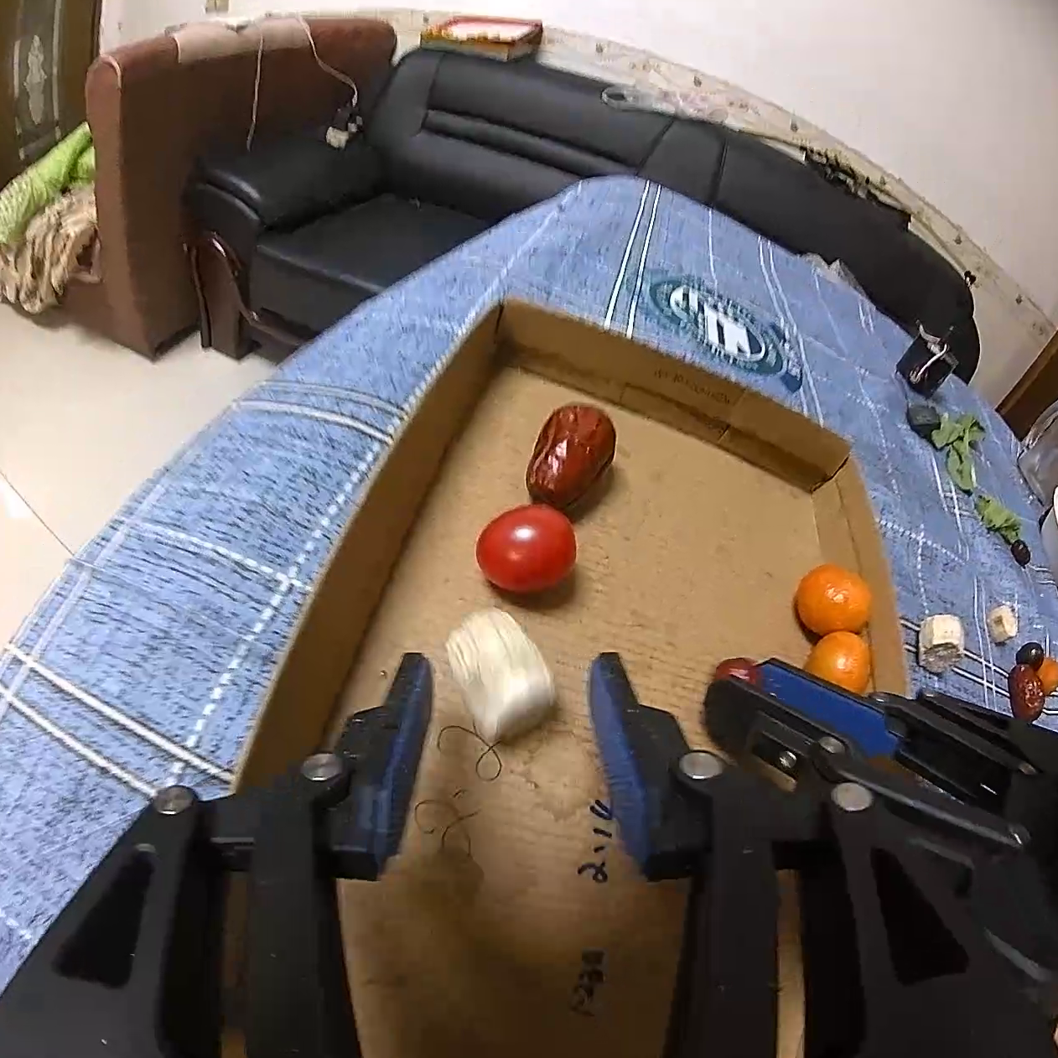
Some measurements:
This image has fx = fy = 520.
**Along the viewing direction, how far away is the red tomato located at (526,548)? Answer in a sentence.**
The distance between the camera and the red tomato located at (526,548) comes out to 0.160 meters.

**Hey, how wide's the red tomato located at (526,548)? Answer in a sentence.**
The real-world width of the red tomato located at (526,548) is close to 0.032 meters.

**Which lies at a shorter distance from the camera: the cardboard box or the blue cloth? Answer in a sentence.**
From the camera's viewpoint, the closer of the cardboard box and the blue cloth is the blue cloth.

